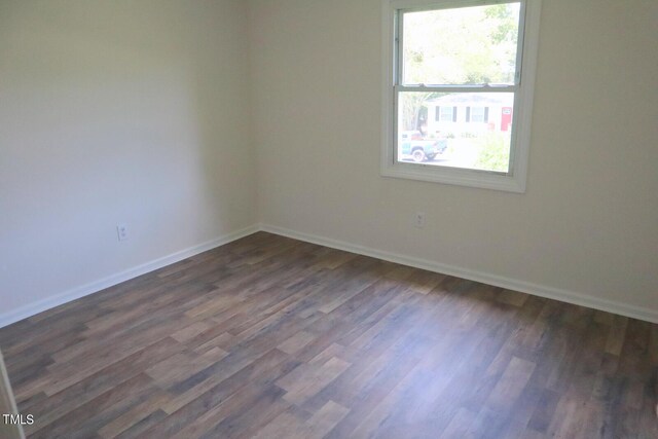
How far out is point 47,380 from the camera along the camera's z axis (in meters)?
2.42

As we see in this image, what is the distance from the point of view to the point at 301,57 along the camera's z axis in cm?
397

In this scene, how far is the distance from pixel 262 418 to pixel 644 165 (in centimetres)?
250

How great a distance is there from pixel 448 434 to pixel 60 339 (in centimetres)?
225

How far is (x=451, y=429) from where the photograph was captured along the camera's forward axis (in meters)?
2.05

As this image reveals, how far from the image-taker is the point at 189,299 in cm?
329

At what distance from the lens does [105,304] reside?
323 centimetres

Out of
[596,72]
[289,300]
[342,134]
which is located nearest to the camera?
[596,72]

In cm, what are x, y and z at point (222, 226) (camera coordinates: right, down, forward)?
(-98, 7, 435)

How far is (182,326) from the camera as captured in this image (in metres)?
2.94

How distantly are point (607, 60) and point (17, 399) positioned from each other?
141 inches

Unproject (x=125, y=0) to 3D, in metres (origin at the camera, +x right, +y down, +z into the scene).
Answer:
(-1.41, -1.52, 3.29)

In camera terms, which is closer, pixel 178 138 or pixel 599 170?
pixel 599 170

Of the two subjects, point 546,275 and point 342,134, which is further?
point 342,134

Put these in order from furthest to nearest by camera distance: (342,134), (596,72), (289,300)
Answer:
(342,134), (289,300), (596,72)

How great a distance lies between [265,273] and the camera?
12.1 ft

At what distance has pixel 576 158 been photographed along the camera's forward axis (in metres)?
2.91

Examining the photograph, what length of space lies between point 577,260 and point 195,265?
2.82 m

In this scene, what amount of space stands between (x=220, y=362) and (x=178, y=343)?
0.35 meters

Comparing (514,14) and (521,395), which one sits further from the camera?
(514,14)

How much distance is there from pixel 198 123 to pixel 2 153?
1.47 m

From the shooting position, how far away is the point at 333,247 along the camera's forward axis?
13.8ft

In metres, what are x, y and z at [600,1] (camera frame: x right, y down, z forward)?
(1.53, -1.22, 2.66)
